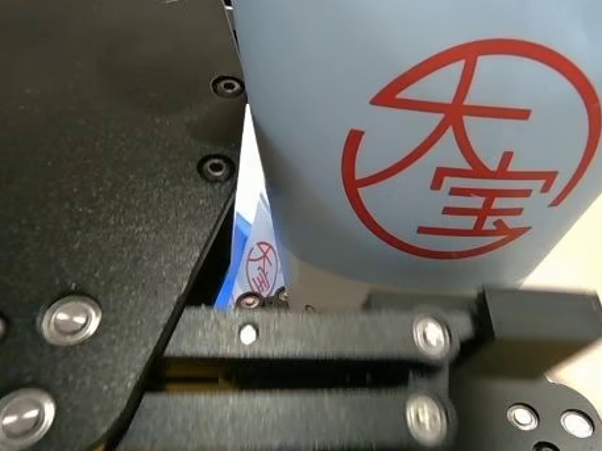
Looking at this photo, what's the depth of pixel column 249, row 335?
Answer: Maybe 80 mm.
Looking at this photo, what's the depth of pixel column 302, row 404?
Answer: Maybe 78 mm.
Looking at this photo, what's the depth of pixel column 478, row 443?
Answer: Maybe 104 mm.
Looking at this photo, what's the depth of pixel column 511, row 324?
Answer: Maybe 89 mm.
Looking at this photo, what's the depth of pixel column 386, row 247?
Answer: Maybe 110 mm.
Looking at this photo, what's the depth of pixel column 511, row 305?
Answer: Maybe 91 mm.
